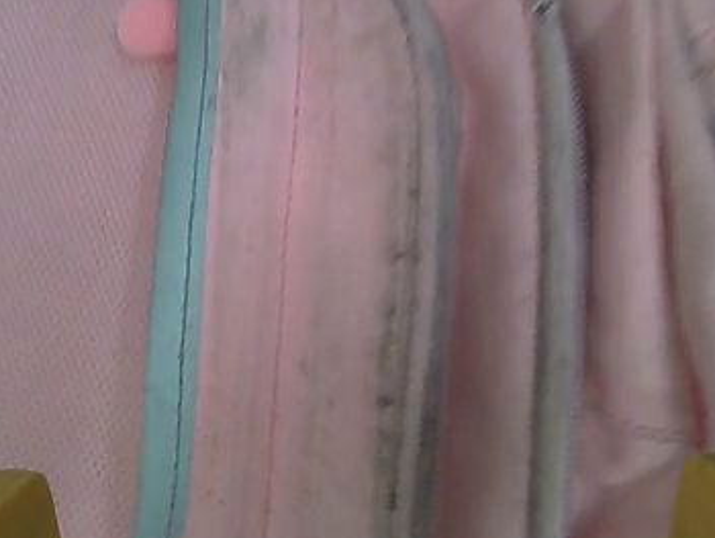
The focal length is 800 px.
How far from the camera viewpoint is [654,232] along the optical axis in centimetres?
14.5

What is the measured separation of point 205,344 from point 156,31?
2.59 inches

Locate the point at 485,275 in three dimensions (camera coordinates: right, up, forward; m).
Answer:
(0.024, -0.001, 0.151)

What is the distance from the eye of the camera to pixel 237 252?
15.6 cm

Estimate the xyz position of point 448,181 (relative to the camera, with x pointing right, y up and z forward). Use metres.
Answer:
(0.017, 0.017, 0.151)

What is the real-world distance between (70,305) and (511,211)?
9.2 centimetres

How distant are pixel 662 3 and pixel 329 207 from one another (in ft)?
0.240

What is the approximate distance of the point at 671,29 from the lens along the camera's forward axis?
0.144 m

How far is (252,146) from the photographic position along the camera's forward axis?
0.156 meters

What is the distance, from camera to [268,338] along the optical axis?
0.156 metres

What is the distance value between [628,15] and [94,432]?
0.435ft

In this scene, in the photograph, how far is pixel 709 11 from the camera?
0.471ft

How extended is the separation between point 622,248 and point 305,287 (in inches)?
2.37

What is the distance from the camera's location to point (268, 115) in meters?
0.156

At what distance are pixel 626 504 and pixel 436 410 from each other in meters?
0.038

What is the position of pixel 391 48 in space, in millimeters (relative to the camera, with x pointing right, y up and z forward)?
(7, 43, 152)

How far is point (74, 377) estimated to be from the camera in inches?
6.48

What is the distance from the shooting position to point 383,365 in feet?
0.493
